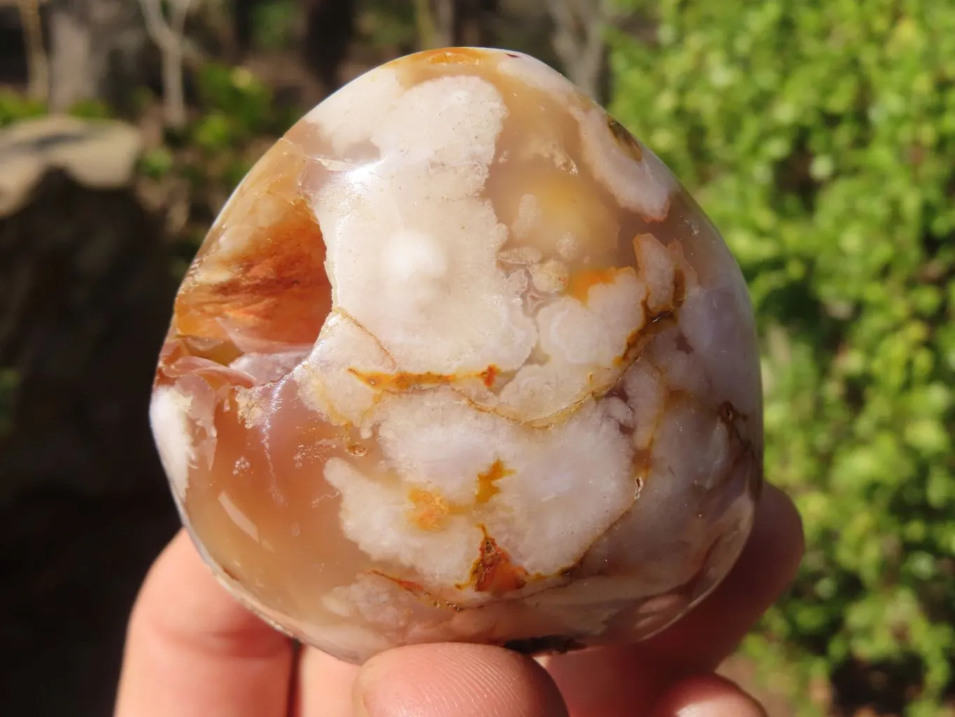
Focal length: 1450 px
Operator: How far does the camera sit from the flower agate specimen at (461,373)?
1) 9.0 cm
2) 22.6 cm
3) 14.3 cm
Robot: 3
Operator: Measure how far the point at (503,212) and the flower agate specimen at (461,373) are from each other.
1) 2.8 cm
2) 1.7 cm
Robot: 2
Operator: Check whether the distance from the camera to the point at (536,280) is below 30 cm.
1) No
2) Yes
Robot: 2
